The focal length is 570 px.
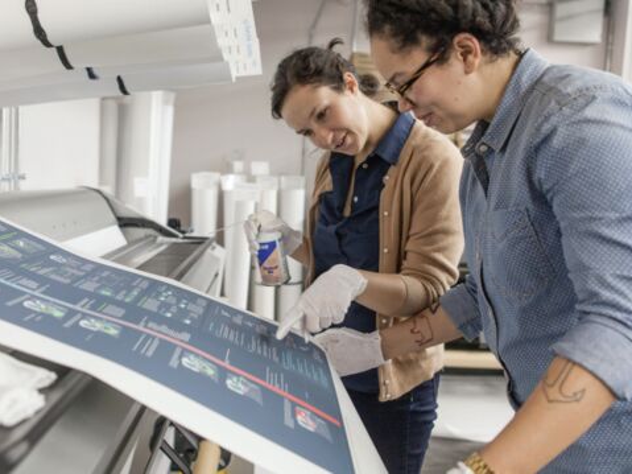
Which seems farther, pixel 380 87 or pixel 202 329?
pixel 380 87

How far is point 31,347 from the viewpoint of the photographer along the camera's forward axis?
49 cm

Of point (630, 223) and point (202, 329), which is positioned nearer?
point (630, 223)

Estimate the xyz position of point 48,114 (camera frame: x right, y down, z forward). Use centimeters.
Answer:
(-99, -45, 204)

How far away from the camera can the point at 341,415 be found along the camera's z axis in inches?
27.4

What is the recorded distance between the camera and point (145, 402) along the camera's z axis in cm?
48

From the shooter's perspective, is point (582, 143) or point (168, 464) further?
point (168, 464)

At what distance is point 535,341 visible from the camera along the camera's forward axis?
78 centimetres

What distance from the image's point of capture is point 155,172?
280 cm

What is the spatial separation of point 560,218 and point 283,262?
2.41 feet

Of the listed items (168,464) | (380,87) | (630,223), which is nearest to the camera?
(630,223)

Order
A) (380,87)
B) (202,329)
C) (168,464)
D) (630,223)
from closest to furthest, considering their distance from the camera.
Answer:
(630,223)
(202,329)
(168,464)
(380,87)

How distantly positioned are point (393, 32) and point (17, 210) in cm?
87

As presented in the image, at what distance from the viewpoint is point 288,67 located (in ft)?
4.32

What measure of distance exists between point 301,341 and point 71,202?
890 millimetres

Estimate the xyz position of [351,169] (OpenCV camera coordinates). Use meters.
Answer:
(0.09, -0.17, 1.40)

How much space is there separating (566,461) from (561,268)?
0.27 m

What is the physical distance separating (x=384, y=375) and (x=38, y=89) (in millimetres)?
1089

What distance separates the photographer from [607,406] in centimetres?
60

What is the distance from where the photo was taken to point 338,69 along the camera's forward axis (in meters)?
1.30

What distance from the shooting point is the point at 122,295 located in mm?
755

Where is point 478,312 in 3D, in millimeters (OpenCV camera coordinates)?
(296, 137, 1046)

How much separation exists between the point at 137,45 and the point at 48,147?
1146 millimetres
